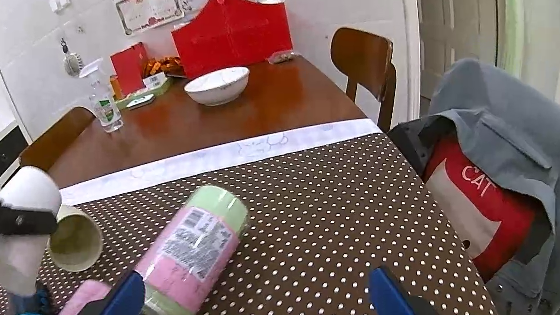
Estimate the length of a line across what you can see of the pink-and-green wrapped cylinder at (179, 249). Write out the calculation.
Real size ≈ 6.4 cm
Opposite edges: (158, 236), (220, 274)
Size in the image = √((220 − 158)² + (274 − 236)²) = 73 px
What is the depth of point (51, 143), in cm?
78.9
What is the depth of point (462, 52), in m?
1.437
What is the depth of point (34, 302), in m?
0.216
